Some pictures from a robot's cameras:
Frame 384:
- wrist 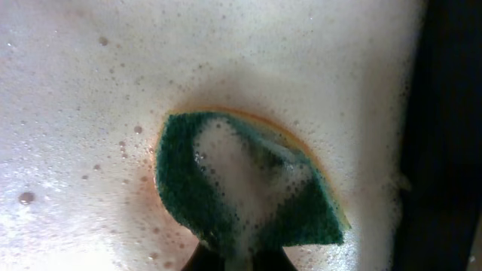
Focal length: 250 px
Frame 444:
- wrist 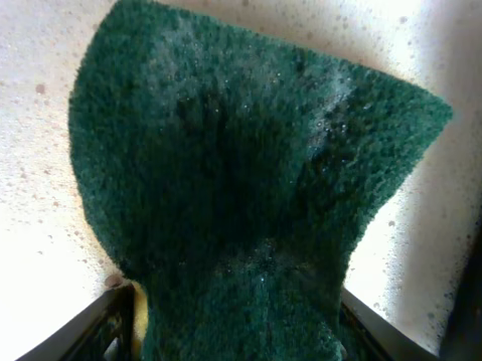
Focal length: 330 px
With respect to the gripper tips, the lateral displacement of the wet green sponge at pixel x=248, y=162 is 0.6 cm to the right.
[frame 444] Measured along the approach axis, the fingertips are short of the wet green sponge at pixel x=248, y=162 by 0.7 cm.
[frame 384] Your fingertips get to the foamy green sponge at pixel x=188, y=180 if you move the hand 1.7 cm to the left, 2.3 cm up and 0.4 cm back.
